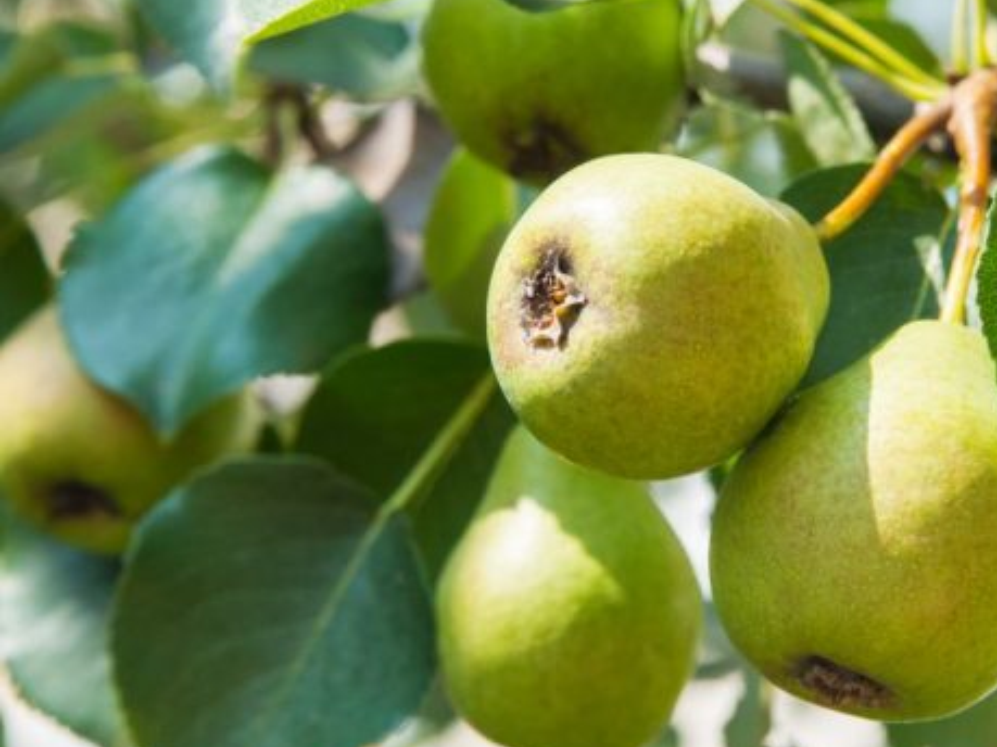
What's the camera's distance to the dried calyx seen at column 550, row 302 (centimetres)? Leave out the unit.
Answer: 44.7
What's the camera's distance to the brown stem seen at column 885, row 168 (centimetres)? Leave out the unit.
Answer: 50.9
What's the camera's distance to the green pear seen at column 889, row 535 (centimetres)? Leave out the unit.
Answer: 44.0
What's the camera's distance to the green leaf seen at column 266, row 632 (centimetres)? Leave out the unit.
Answer: 56.8
What's the camera's distance to the leaf stem seen at column 846, row 51 (centimetres)? Leave out the unit.
Answer: 55.9
